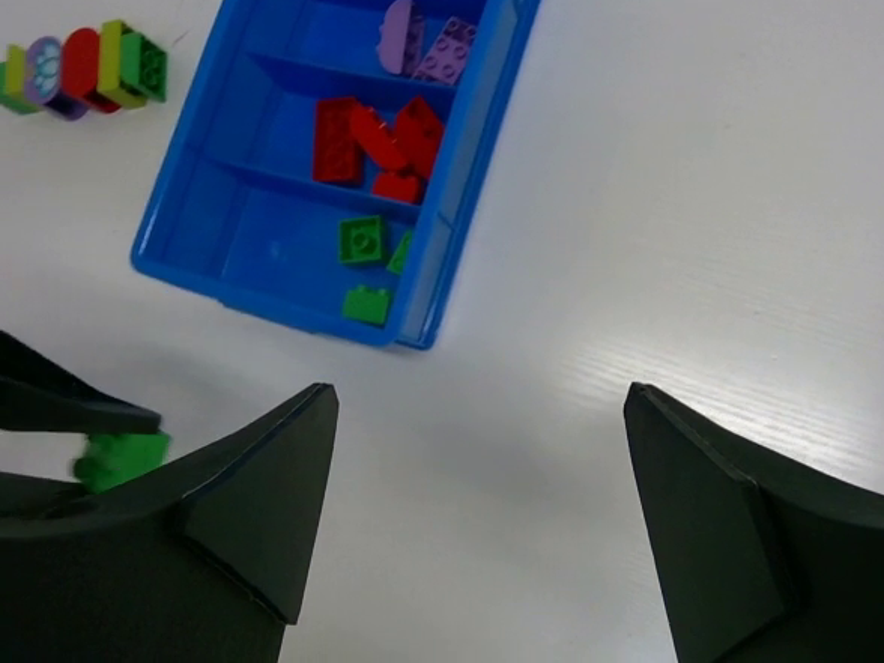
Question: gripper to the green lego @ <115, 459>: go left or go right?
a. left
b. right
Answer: a

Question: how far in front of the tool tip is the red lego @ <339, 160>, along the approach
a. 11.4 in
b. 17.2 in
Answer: a

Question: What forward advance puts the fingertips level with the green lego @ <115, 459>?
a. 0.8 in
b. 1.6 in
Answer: b

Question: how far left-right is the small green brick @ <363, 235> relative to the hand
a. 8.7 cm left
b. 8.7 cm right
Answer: a

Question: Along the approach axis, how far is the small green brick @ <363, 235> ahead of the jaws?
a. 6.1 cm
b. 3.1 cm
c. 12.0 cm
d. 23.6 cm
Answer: d

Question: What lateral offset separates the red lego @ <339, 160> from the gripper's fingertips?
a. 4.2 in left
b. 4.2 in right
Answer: a

